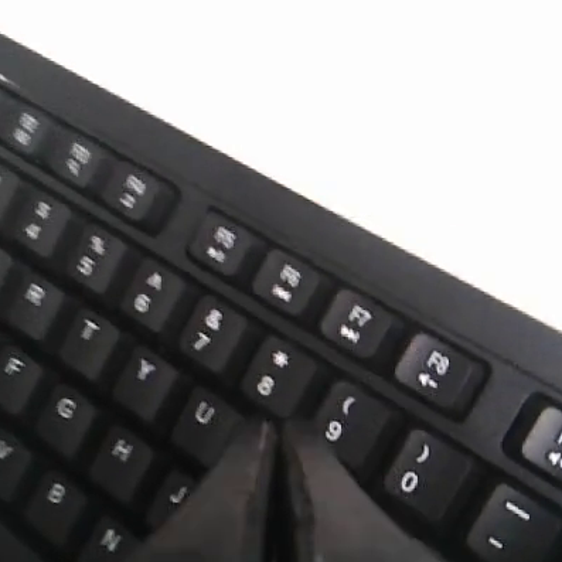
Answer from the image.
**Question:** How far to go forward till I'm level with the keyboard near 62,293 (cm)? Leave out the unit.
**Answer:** 7.1

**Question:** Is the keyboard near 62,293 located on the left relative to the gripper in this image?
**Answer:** yes

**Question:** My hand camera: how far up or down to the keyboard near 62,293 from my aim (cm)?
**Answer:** up by 1.5

